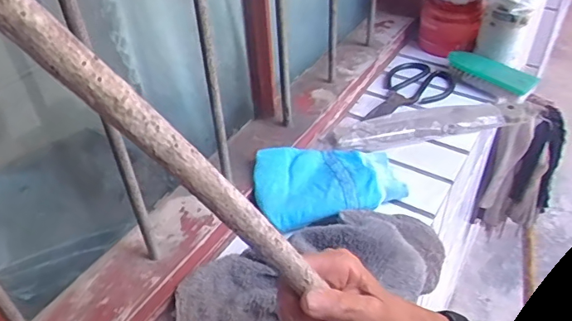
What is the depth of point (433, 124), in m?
0.693
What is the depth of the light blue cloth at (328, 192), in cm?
59.6
